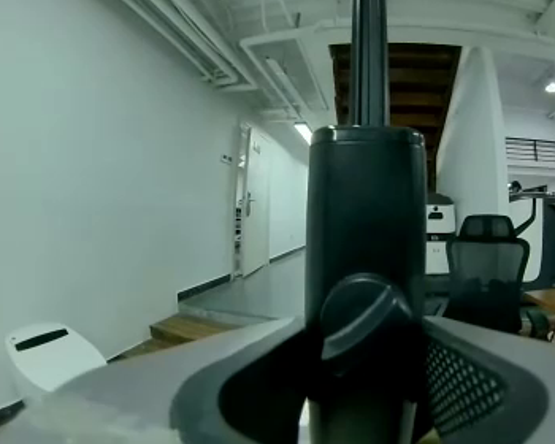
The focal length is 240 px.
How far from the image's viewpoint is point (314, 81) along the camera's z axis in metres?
2.367

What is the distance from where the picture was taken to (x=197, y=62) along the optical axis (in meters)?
2.052

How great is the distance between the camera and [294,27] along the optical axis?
5.271 feet

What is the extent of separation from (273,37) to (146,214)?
177.0cm

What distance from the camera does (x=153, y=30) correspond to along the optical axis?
168.1 centimetres

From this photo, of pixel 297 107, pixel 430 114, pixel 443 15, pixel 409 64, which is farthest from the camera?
pixel 297 107

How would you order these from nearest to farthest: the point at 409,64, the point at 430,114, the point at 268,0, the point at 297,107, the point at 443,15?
the point at 443,15 → the point at 268,0 → the point at 409,64 → the point at 430,114 → the point at 297,107

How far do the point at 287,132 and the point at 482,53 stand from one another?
3.436m

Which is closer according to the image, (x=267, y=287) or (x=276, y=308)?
(x=276, y=308)

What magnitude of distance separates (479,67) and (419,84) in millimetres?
675

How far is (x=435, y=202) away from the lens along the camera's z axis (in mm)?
2011

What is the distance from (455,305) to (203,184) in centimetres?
254.5

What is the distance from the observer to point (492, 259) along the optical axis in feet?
3.377

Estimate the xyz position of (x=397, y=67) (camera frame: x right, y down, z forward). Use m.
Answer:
(1.124, -1.567, 1.890)

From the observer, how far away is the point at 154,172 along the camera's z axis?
2020mm

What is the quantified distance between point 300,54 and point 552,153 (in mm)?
5735

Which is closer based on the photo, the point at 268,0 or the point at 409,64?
the point at 268,0

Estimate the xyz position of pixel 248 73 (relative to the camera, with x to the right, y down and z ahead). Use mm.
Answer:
(-367, -1478, 2226)

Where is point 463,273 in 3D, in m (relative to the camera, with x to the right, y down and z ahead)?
(1.089, 0.349, 1.152)

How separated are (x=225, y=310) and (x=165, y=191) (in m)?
1.164

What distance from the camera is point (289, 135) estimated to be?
4.362m

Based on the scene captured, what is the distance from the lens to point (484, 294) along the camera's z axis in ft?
3.428

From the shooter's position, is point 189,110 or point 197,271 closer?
point 189,110
